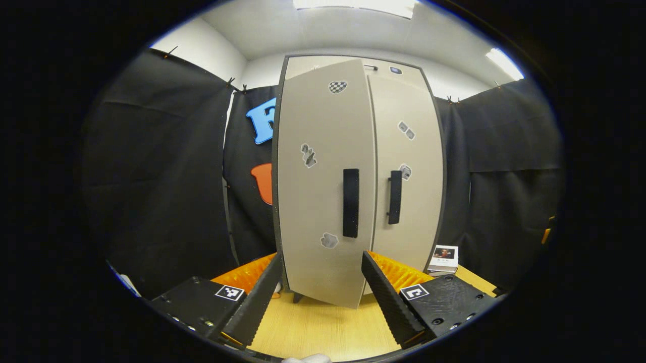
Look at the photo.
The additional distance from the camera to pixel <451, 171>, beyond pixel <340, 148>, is 423 mm.
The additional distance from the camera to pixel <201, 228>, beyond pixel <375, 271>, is 476 mm.
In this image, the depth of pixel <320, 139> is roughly 283 mm.
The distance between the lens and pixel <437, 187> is 297 mm.
